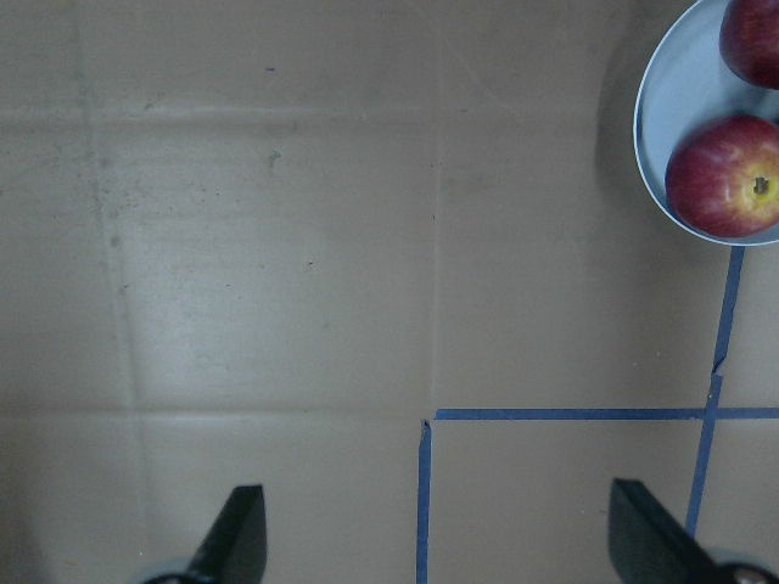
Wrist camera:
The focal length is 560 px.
| end effector aim correction toward the apple at [723, 164] (cm; count right and up as positive) | [19.3, 11.9] |
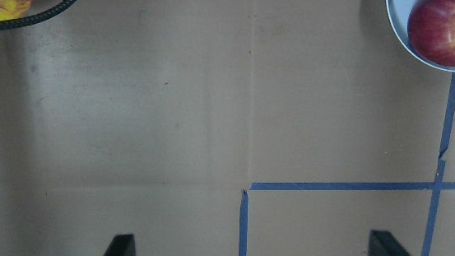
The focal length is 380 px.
| end effector aim correction toward the apple at [445, 21] (cm; use signs: + is right and up) | [19.2, 11.6] |
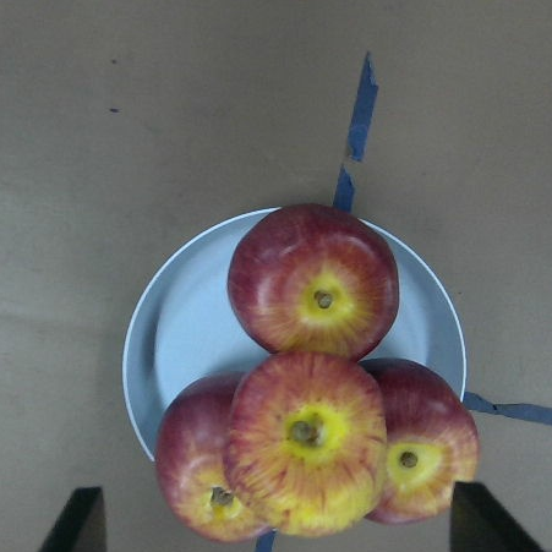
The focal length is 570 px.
| end effector aim correction toward the apple at [312, 277] (cm; use signs: + is right and up) | [2.1, 5.8] |
